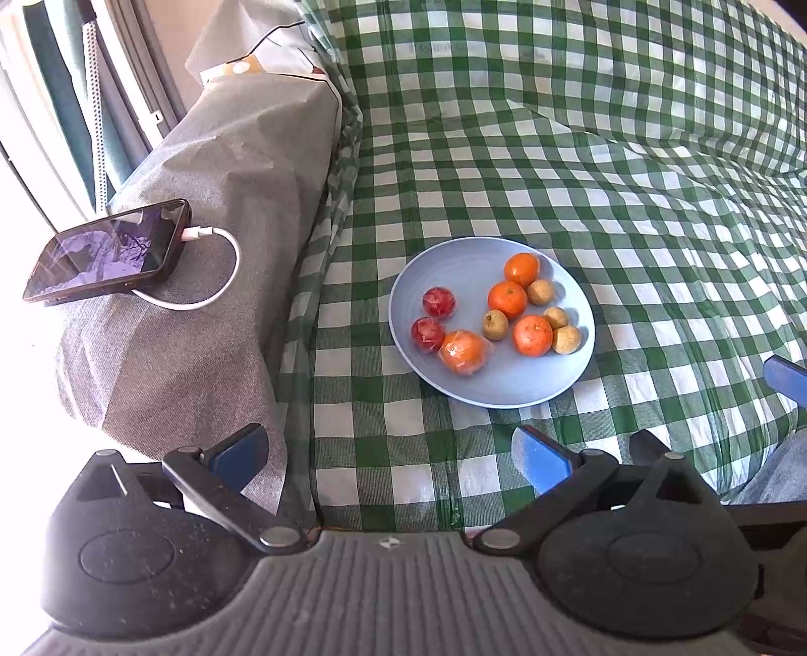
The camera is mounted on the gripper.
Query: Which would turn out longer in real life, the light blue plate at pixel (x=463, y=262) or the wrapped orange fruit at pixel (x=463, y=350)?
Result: The light blue plate.
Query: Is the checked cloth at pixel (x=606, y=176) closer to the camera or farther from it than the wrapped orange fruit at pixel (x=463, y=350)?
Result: Farther.
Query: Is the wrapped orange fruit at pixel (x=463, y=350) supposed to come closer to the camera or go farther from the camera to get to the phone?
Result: Closer.
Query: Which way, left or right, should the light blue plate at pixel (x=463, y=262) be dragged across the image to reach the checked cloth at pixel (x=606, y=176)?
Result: Right.
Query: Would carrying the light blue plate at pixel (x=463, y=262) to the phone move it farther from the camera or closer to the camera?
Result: Closer.
